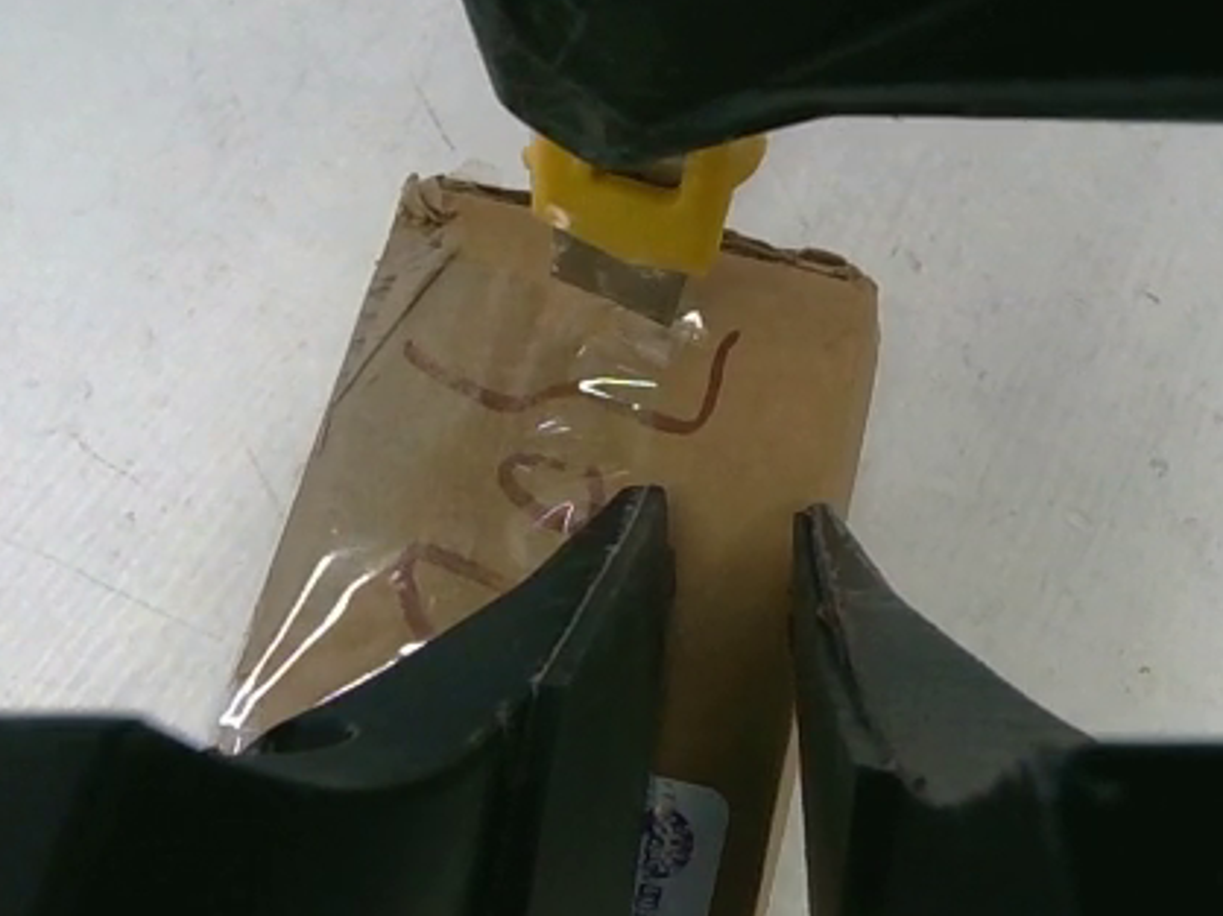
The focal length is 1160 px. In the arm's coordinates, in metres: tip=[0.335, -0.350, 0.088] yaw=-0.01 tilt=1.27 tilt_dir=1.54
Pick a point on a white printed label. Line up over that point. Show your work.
White printed label: pixel (689, 817)
Going straight down, the gripper lands at: (724, 525)
Error right in the picture ≈ -0.004 m
Error up in the picture ≈ -0.036 m
Picture right, in the arm's axes = (cos(yaw), sin(yaw)) = (cos(-0.01), sin(-0.01)) = (1.000, -0.010)
Picture up, in the arm's axes = (-sin(yaw), cos(yaw)) = (0.010, 1.000)
Move = error right * picture right + error up * picture up = -0.004 * (1.000, -0.010) + (-0.036) * (0.010, 1.000) = (-0.004, -0.036) m
Target = tip + move = (0.335, -0.350) + (-0.004, -0.036) = (0.331, -0.386) m
Distance to move = sqrt((-0.004)^2 + (-0.036)^2) = 0.036 m
Lined up before the move (within 0.02 m)? 0.036 >= 0.02, so no
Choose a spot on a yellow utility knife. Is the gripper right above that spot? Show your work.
Yellow utility knife: pixel (636, 232)
Going straight down, the gripper lands at: (724, 525)
Error right in the picture ≈ -0.011 m
Error up in the picture ≈ 0.022 m
Picture right, in the arm's axes = (cos(yaw), sin(yaw)) = (cos(-0.01), sin(-0.01)) = (1.000, -0.010)
Picture up, in the arm's axes = (-sin(yaw), cos(yaw)) = (0.010, 1.000)
Move = error right * picture right + error up * picture up = -0.011 * (1.000, -0.010) + 0.022 * (0.010, 1.000) = (-0.011, 0.022) m
Target = tip + move = (0.335, -0.350) + (-0.011, 0.022) = (0.324, -0.328) m
Distance to move = sqrt((-0.011)^2 + 0.022^2) = 0.025 m
Lined up (within 0.02 m)? 0.025 >= 0.02, so no
